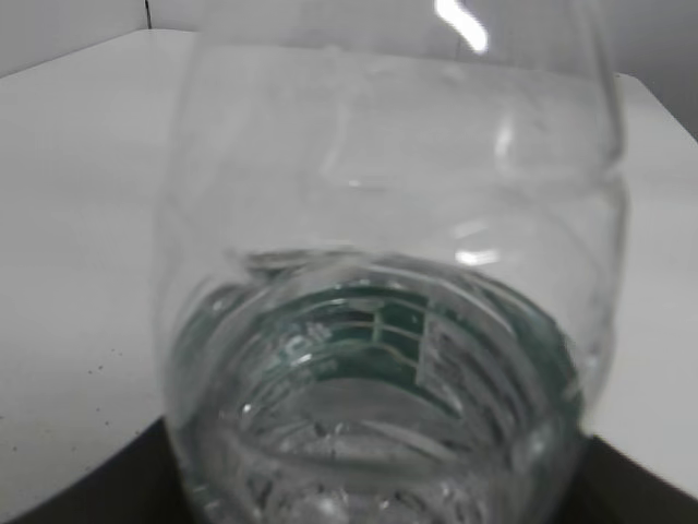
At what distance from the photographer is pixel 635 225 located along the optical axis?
1.018ft

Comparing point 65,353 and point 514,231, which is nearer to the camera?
point 65,353

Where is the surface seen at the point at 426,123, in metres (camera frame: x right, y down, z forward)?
(0.063, -0.097, 0.433)

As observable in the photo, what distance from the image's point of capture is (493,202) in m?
0.325

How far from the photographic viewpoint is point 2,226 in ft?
0.894

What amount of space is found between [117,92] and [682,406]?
45.0 cm

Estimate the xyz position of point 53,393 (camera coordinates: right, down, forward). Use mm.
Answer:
(-101, 51, 185)

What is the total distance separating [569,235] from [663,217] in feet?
0.224

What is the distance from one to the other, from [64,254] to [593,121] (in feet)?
1.328

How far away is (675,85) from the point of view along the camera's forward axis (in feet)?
1.870

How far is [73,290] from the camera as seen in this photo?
0.762ft

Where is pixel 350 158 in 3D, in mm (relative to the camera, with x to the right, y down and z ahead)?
(1, -59, 370)

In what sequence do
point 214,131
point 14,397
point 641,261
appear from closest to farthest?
point 14,397
point 641,261
point 214,131

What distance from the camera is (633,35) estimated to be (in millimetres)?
561

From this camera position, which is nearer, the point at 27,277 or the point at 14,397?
the point at 14,397

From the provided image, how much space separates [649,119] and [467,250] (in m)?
0.300

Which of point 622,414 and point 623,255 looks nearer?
point 622,414

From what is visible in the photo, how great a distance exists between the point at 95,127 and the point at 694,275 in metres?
0.387

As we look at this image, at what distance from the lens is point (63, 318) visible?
8.56 inches

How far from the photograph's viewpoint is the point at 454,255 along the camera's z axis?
275 millimetres

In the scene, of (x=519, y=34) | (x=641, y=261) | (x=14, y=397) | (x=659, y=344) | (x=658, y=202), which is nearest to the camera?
(x=14, y=397)

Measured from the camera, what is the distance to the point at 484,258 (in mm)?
275

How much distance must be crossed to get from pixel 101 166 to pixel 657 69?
0.548 metres
